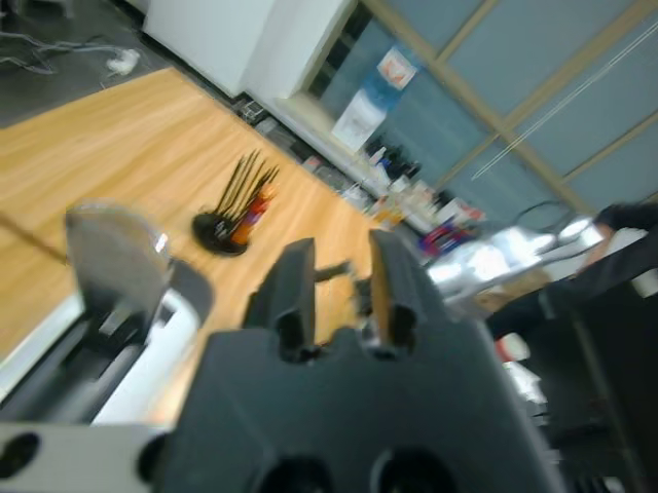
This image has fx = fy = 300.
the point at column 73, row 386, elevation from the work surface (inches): 8.2
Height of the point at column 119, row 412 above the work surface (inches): 8.0
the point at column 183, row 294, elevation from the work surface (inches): 8.0
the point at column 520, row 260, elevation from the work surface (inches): 14.2
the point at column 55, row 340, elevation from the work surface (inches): 8.2
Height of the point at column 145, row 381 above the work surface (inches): 8.0
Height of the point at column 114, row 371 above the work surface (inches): 8.2
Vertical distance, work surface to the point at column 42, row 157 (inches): 0.0
